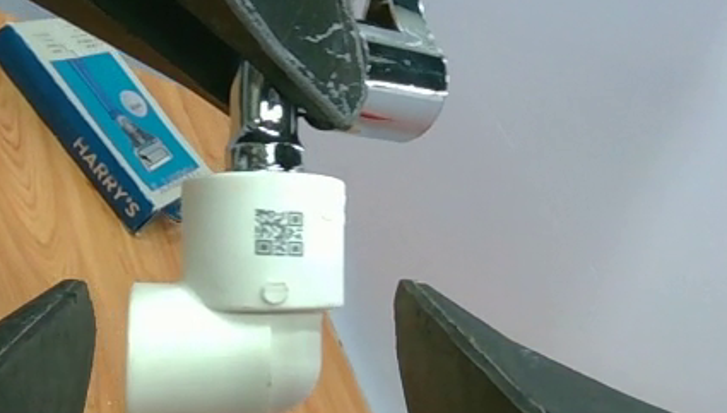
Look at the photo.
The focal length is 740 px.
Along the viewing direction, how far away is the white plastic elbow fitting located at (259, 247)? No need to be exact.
15 cm.
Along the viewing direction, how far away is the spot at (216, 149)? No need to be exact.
76 cm.
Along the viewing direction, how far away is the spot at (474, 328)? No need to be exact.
12 cm.
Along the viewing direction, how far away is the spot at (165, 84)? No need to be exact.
75 cm.
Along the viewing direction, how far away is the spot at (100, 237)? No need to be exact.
53 cm.
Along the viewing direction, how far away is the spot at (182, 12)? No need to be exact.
17 cm.
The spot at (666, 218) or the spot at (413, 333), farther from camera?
The spot at (666, 218).
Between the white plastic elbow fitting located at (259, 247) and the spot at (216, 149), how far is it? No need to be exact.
63 cm.
